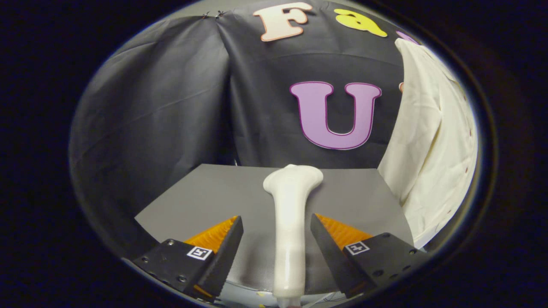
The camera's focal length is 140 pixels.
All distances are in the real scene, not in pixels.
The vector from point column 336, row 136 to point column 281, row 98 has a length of 11.1 inches.
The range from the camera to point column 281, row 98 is 20.1 inches.
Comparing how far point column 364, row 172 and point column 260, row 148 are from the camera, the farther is point column 260, row 148.
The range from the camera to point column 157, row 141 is 15.5 inches.
